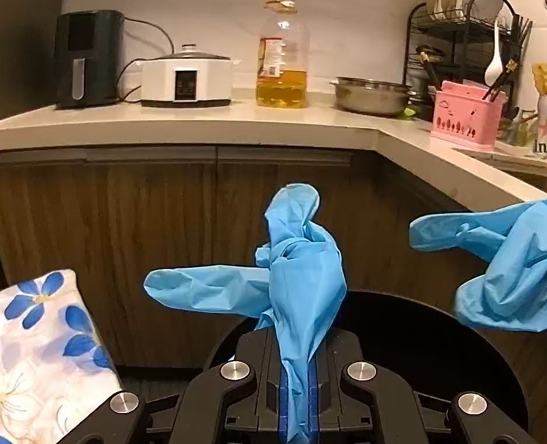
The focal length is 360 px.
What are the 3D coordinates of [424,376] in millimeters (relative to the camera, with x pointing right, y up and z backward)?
(139, -145, -289)

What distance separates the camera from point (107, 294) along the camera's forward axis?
2.705ft

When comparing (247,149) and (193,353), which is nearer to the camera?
(247,149)

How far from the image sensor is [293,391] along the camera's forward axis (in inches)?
3.14

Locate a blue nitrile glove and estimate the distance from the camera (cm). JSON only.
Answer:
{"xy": [298, 270], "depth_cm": 10.2}

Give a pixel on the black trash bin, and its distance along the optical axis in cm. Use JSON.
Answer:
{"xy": [479, 340], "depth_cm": 24.3}

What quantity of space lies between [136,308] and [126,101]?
0.657 m

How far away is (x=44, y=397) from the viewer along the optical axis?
0.242 m

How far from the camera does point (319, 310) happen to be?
0.303 feet

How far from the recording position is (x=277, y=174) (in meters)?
0.764

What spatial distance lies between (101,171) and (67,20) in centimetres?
55.1

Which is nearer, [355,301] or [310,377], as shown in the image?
[310,377]

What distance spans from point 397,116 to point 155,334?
0.992 metres

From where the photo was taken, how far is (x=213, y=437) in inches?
2.31

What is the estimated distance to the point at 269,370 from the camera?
3.19 inches

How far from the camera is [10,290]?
368 mm

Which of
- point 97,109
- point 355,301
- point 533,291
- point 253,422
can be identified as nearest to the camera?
point 253,422

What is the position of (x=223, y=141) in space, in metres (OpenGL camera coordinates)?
(-0.103, 0.163, -0.707)

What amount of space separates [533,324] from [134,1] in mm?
1357
